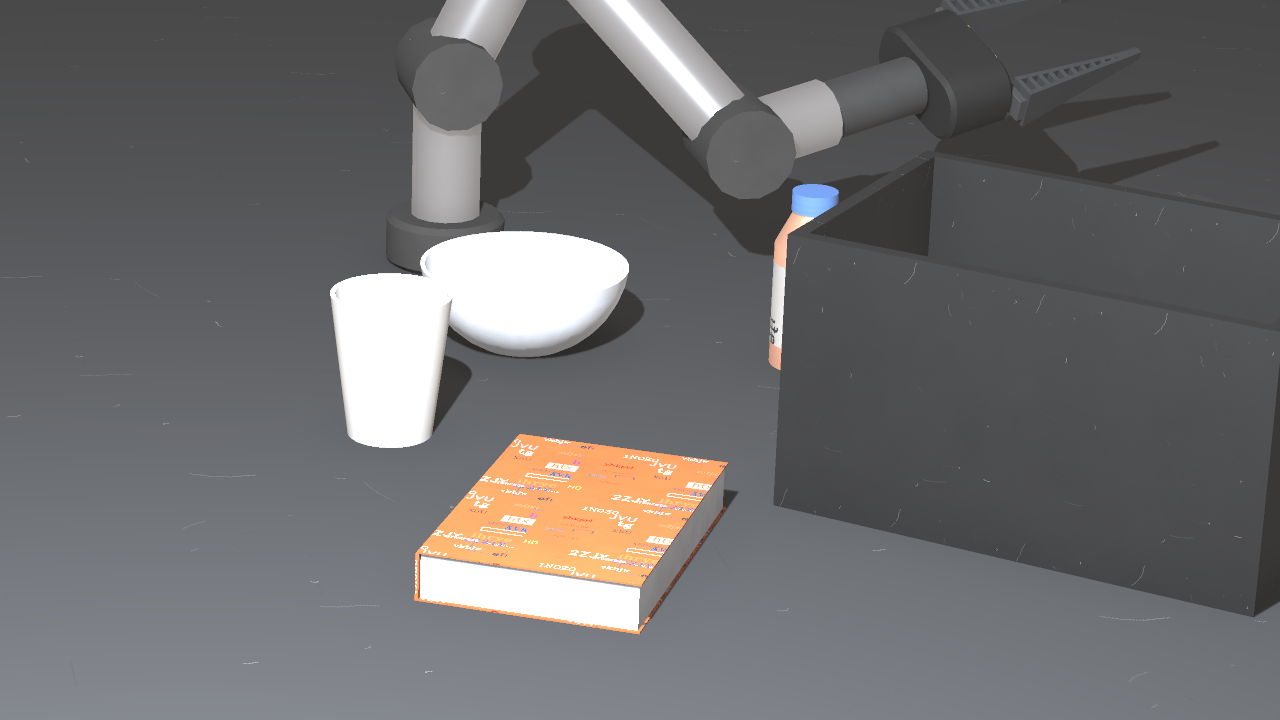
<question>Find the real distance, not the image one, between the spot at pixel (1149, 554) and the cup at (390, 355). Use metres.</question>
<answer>~0.48 m</answer>
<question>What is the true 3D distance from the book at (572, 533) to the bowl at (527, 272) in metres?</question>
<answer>~0.45 m</answer>
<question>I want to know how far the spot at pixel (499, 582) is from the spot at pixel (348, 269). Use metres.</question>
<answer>~0.58 m</answer>
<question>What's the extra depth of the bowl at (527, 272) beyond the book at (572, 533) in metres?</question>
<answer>~0.42 m</answer>
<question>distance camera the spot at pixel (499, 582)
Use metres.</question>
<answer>~2.04 m</answer>
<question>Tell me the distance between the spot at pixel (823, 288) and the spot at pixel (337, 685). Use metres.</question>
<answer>~0.39 m</answer>
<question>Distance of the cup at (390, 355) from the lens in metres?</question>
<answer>~2.24 m</answer>
